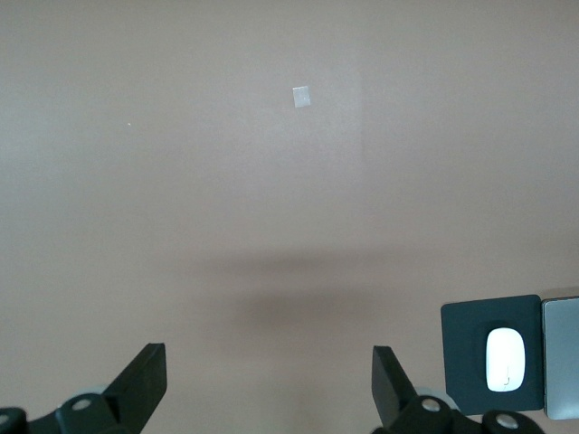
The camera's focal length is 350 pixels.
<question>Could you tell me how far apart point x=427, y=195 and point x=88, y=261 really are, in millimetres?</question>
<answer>574 millimeters.</answer>
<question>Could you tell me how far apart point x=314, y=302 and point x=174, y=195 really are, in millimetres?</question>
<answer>290 millimeters.</answer>
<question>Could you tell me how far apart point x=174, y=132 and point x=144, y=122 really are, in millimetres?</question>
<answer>51 millimeters.</answer>
